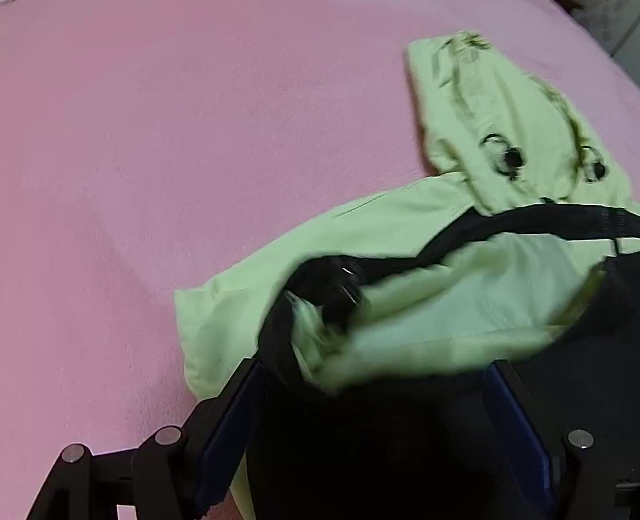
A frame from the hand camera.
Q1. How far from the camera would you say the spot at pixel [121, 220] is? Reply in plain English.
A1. Seen from the camera, the spot at pixel [121, 220] lies at a depth of 22.5 centimeters.

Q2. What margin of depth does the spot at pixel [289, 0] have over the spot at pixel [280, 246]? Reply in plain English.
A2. The offset in depth of the spot at pixel [289, 0] relative to the spot at pixel [280, 246] is 17.2 centimeters.

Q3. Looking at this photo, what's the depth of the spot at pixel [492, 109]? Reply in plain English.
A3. Looking through the camera, the spot at pixel [492, 109] is about 29.1 centimeters away.

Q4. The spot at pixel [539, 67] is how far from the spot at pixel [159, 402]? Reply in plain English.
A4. The direct distance between the spot at pixel [159, 402] and the spot at pixel [539, 67] works out to 61.6 centimeters.

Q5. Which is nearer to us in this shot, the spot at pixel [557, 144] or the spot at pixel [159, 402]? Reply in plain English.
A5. The spot at pixel [557, 144] and the spot at pixel [159, 402] differ in depth, and the closer of them is the spot at pixel [159, 402].

